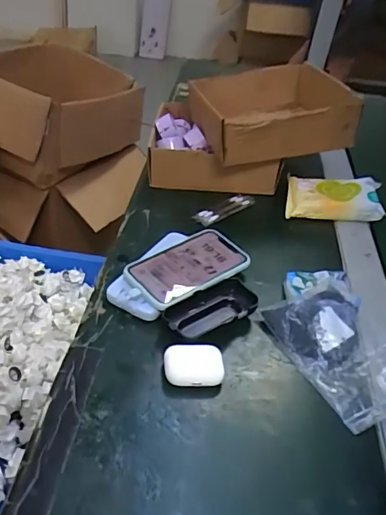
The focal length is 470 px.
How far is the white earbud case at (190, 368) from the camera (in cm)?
47.2
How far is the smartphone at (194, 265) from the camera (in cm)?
57.5
